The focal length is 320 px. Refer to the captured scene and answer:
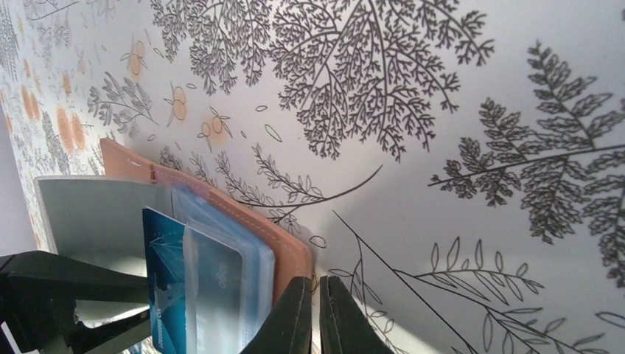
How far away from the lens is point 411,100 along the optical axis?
0.074 meters

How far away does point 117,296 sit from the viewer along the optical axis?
0.493ft

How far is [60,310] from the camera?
149 millimetres

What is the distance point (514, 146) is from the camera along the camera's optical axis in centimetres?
6.3

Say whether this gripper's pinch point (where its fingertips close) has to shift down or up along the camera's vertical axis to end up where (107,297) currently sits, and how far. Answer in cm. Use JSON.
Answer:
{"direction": "down", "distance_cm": 2.2}

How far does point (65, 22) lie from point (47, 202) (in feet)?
0.475

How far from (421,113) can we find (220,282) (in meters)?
0.091

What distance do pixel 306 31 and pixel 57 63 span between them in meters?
0.270

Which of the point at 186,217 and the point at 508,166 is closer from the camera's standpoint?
the point at 508,166

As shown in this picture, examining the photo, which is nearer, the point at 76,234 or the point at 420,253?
the point at 420,253

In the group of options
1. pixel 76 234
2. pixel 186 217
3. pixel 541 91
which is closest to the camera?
pixel 541 91

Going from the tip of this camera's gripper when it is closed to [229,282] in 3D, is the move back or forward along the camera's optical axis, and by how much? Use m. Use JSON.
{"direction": "forward", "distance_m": 0.019}

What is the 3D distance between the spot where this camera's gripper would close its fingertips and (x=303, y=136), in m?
0.048

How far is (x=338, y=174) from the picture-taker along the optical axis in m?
0.093

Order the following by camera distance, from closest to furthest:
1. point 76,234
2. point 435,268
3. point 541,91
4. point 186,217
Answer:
point 541,91 < point 435,268 < point 186,217 < point 76,234

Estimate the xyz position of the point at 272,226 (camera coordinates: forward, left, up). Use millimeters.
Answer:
(114, 15, -17)

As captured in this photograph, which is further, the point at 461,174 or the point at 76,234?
the point at 76,234

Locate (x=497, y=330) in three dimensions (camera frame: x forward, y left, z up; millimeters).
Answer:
(72, -42, -34)

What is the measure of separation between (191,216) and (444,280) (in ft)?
0.338

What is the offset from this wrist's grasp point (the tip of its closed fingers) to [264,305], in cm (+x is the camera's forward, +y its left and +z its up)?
(1.6, 1.9, -1.0)

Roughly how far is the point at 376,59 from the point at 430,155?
27 millimetres

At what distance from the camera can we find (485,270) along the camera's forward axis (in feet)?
0.233

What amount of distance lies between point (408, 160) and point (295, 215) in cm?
4.5

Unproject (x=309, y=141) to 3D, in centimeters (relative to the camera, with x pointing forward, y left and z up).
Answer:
(9.7, 0.1, 1.2)

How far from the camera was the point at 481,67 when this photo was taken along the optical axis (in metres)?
0.063

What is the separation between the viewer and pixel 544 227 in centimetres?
6.2

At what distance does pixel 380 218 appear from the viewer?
86mm
